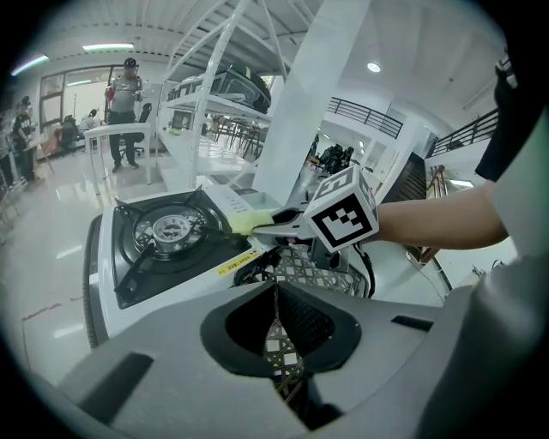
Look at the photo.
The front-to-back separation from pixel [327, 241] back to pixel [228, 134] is 10 ft.
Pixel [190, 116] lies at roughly 5 ft from the camera.
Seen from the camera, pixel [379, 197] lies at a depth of 6 ft.
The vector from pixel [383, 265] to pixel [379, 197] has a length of 4 ft.
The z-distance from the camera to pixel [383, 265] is 4 ft.
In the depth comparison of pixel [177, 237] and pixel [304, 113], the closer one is pixel [177, 237].
